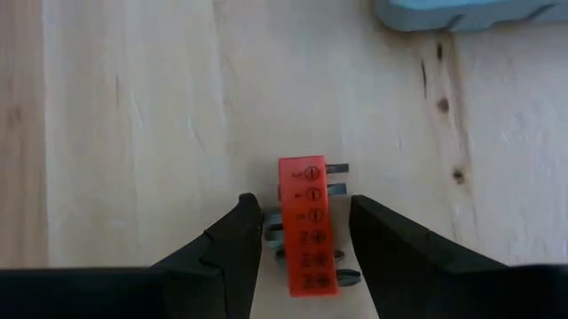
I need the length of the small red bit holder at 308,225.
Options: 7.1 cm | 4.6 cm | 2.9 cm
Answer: 4.6 cm
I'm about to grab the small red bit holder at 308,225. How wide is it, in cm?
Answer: 1.6 cm
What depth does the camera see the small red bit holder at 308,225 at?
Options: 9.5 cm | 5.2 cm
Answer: 9.5 cm
